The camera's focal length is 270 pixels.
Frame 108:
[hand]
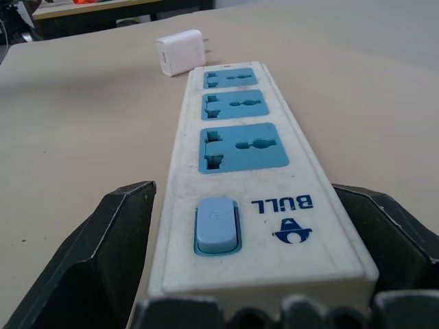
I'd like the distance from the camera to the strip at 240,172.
About 0.093 m
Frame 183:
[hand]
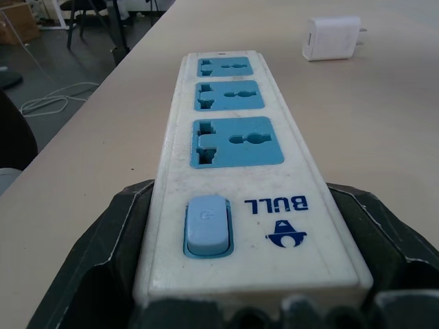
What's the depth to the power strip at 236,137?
About 0.106 m
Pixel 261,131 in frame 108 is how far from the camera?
About 0.115 m
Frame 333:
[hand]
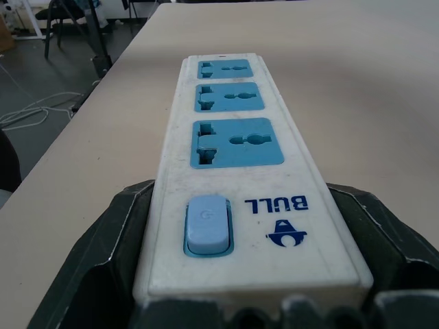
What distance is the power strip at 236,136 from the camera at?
About 0.107 m
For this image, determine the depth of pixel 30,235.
About 0.117 m
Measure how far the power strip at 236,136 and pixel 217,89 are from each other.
About 0.046 m
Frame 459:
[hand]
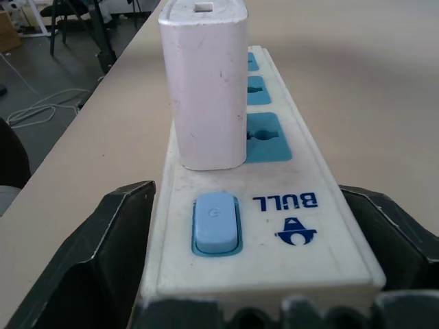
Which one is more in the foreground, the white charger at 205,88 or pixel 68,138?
The white charger at 205,88
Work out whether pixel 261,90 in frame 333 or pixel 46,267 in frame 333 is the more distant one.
Pixel 261,90 in frame 333
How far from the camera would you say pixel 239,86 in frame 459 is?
About 0.072 m
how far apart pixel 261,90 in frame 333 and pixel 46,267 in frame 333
About 0.124 m
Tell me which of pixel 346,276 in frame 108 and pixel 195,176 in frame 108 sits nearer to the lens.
Pixel 346,276 in frame 108
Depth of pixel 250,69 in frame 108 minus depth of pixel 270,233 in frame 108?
About 0.112 m
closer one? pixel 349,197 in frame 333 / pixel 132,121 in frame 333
Pixel 349,197 in frame 333
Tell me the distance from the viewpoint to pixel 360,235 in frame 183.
About 0.068 m
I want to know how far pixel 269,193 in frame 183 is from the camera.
About 0.079 m
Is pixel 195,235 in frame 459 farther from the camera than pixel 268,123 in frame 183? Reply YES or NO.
NO
